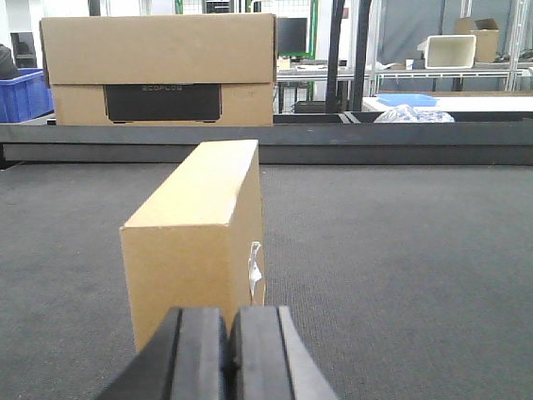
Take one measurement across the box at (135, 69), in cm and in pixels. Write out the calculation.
Physical size: about 46.0 cm
Opposite edges: (47, 69), (274, 69)
Size in the image = 274 - 47 = 227 px
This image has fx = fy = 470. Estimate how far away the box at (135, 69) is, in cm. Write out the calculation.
Distance = focal length * physical size / size in the image = 470 * 46.0 / 227 = 95.2 cm
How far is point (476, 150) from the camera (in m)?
0.915
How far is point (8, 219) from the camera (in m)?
0.687
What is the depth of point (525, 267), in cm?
50.8
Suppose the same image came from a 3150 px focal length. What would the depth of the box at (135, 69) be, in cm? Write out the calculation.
Distance = focal length * physical size / size in the image = 3150 * 46.0 / 227 = 638.3 cm
